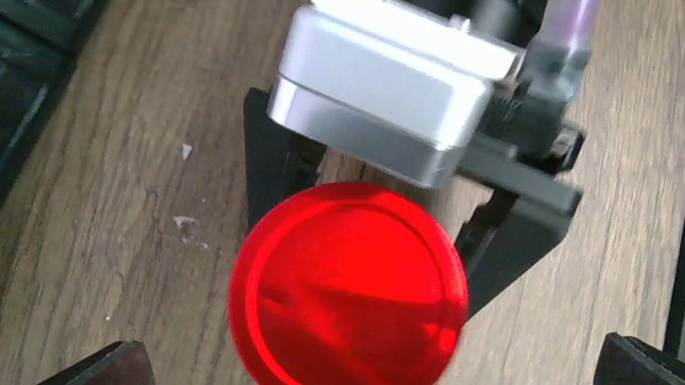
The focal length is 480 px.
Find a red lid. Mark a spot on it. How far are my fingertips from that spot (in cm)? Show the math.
Where the fingertips would meet: at (375, 368), depth ≈ 9.5 cm
Red lid: at (349, 302), depth ≈ 12.5 cm
Forward = object depth - fingertip depth = 12.5 - 9.5 = 3.0 cm
Right of the fingertips ≈ -0.7 cm
Down from the fingertips ≈ -0.6 cm
Distance = sqrt(forward^2 + right^2 + down^2) = sqrt(3.0^2 + (-0.7)^2 + (-0.6)^2) = 3.1 cm
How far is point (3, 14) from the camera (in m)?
0.20
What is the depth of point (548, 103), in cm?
9.5
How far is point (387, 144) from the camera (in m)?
0.09
